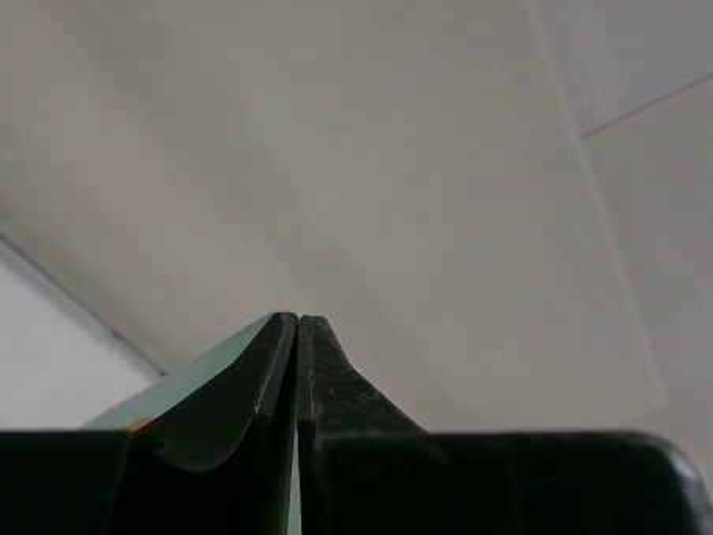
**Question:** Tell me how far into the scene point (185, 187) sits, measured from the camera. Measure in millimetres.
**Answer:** The camera is 598 mm from point (185, 187).

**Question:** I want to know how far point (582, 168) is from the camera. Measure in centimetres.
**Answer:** 62.3 cm from the camera.

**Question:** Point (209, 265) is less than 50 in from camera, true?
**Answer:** yes

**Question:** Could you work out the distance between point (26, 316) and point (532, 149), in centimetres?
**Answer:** Roughly 53.1 cm in a straight line.

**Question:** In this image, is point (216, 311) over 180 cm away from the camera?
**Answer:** no

